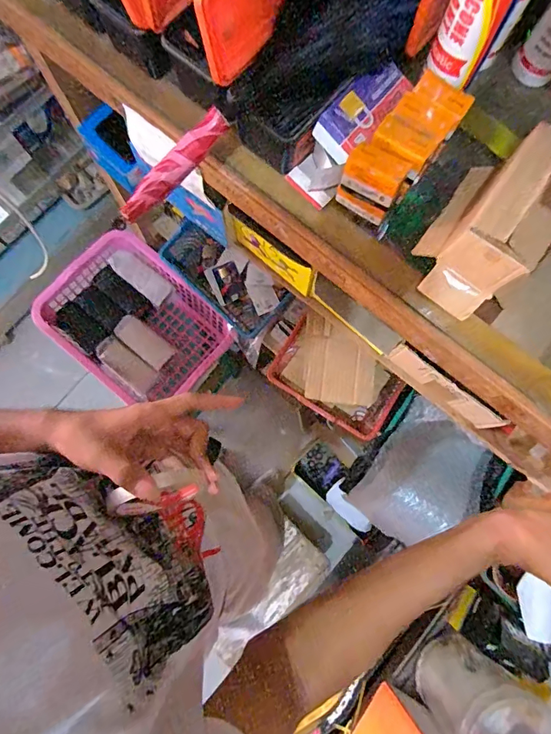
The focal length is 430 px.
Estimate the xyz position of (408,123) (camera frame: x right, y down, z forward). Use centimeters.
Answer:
(11.6, -21.2, 37.0)

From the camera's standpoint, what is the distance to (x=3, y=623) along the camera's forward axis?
223 mm

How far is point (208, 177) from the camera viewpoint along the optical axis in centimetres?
45.6

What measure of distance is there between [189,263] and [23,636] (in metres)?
0.847

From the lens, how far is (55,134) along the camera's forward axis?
4.105 ft

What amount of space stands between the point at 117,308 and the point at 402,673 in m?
0.986

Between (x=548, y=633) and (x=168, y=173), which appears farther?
(x=548, y=633)

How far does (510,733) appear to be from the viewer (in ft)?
2.317

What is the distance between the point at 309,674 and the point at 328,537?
39.70 inches

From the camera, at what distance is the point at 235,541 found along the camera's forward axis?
0.561 m

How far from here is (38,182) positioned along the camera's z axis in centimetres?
135.1

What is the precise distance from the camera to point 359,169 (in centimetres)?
37.5

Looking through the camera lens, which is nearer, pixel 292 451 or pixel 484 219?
pixel 484 219

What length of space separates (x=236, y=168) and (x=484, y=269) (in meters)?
0.261

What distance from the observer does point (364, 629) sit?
16.00 inches

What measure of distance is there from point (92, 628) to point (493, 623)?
2.206ft

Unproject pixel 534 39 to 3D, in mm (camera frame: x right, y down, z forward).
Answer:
(260, -330, 429)

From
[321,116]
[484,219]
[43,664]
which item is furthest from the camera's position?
[321,116]

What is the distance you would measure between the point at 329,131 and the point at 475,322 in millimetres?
227

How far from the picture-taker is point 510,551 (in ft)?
1.266

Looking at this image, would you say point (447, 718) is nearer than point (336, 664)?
No

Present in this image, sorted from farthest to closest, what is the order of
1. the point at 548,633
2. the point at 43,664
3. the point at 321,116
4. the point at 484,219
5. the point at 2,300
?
the point at 2,300 → the point at 548,633 → the point at 321,116 → the point at 484,219 → the point at 43,664

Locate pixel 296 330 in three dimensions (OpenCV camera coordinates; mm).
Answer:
(40, -67, 793)
